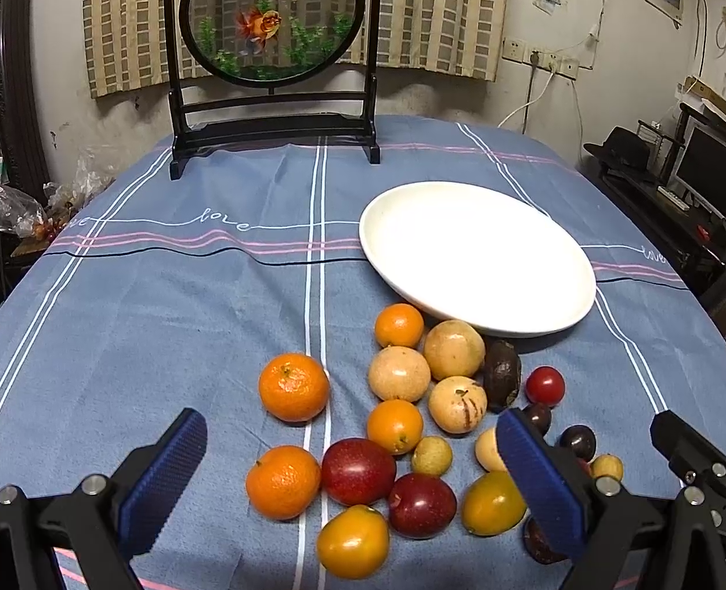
How much distance separates the camera from the blue striped cloth seen at <118, 318>?
The blue striped cloth seen at <118, 318> lies at roughly 28 cm from the camera.
depth from camera for the spot at pixel <548, 158>
The depth at the spot at pixel <548, 158> is 63 cm.
Compute the depth of the empty white plate seen at <478, 254> in camera coordinates.
The empty white plate seen at <478, 254> has a depth from the camera of 38 cm.
please estimate depth for the spot at pixel <192, 250>
The photo places the spot at pixel <192, 250> at a depth of 35 cm.
Camera-to-black stand seen at <272, 16> range?
The estimated depth of the black stand seen at <272, 16> from the camera is 43 cm.
Find the distance between the spot at pixel <248, 165> and the camera.
From the lens, the spot at pixel <248, 165> is about 52 cm away.
Quick one: depth of the spot at pixel <402, 148>?
The distance between the lens and the spot at pixel <402, 148> is 61 cm.
depth from camera for the spot at pixel <449, 377>
The camera's distance to the spot at pixel <449, 377> comes out to 24 cm.
